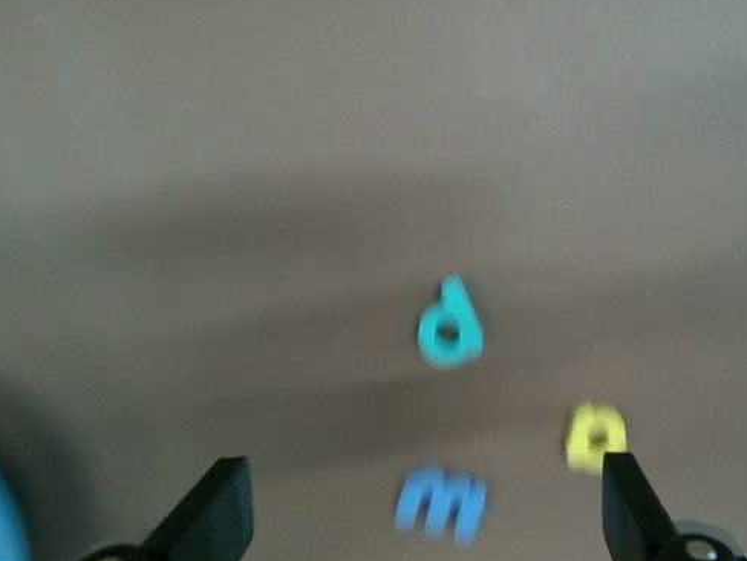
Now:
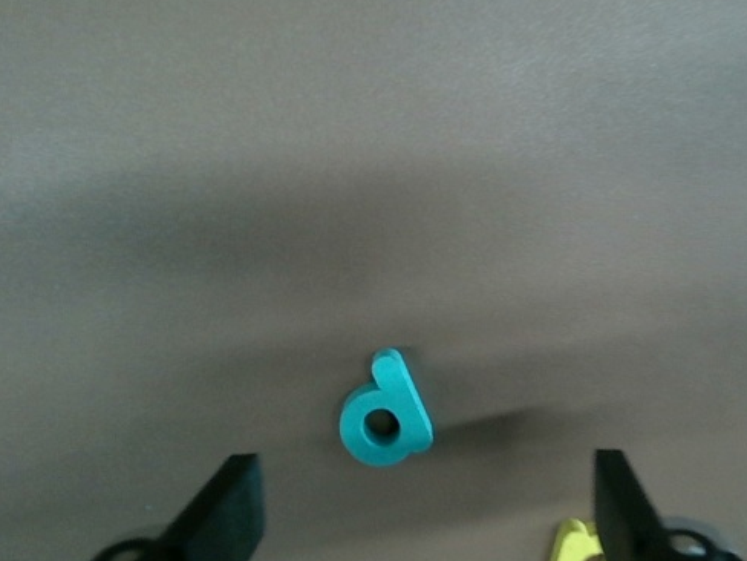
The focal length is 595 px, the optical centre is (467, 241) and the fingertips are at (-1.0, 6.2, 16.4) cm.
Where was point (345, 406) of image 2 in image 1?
[421, 321]
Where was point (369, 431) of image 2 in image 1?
[439, 337]
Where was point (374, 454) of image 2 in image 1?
[441, 356]
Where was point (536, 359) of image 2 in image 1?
[563, 291]
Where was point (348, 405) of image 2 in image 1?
[423, 320]
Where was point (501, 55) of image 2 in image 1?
[530, 75]
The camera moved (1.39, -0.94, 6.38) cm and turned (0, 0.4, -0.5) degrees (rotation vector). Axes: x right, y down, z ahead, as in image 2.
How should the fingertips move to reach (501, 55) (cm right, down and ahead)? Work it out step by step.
In image 1: (530, 75)
Lens distortion: small
Corrected for the turn = (530, 75) rotated by (0, -0.4, 0.5) degrees = (527, 76)
Disparity in x = 527 - 501 = 26 px
Pixels from centre = 527 - 467 = 60 px
Depth = (focal length * move right - pixels from centre * move ahead) / disparity = (595 * 1.39 - 60 * 6.38) / 26 = (827.05 - 382.8) / 26 = 444.25 / 26 = 17.1 cm
Right of the camera = (x - centre x) * depth / focal length = (501 - 467) * 17.1 / 595 = 1.0 cm
Down from the camera = (y - centre y) * depth / focal length = (55 - 241) * 17.1 / 595 = -5.3 cm
Offset = (right, down, depth) - fingertips = (1.0, -5.3, 17.1) - (-1.0, 6.2, 16.4) = (2.0, -11.5, 0.7) cm
Would the fingertips close on that exact spot? no
